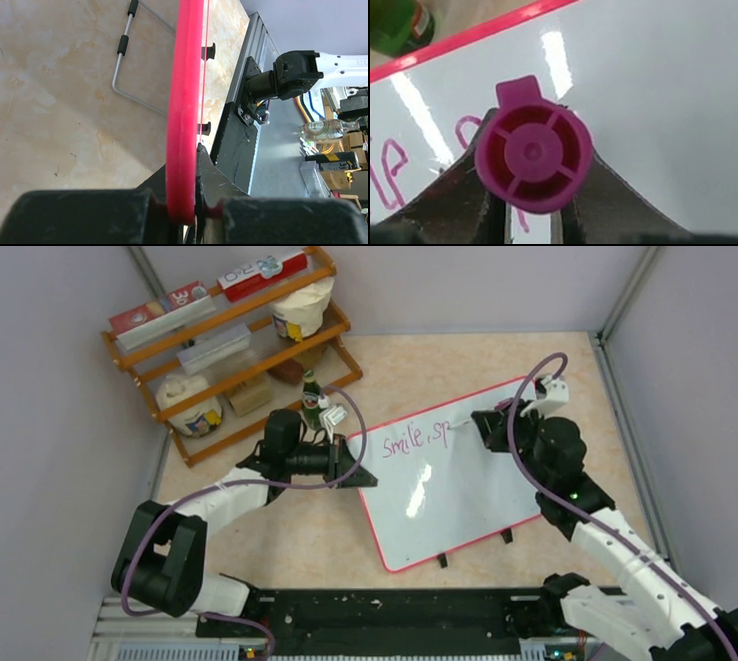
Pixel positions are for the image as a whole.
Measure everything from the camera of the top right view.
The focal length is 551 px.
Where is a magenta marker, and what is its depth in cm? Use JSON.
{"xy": [534, 154], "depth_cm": 8.0}
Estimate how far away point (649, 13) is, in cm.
19.7
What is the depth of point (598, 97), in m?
0.209
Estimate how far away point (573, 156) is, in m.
0.080
